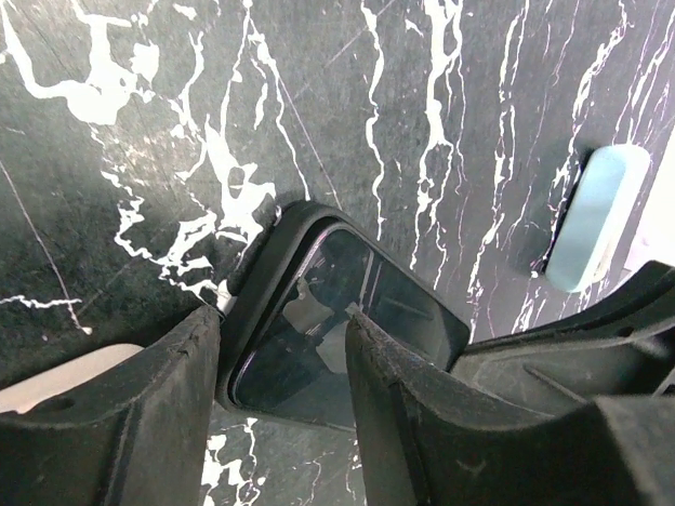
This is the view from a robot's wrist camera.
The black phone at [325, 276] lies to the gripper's right.
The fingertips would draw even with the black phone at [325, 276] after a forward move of 0.018 meters.
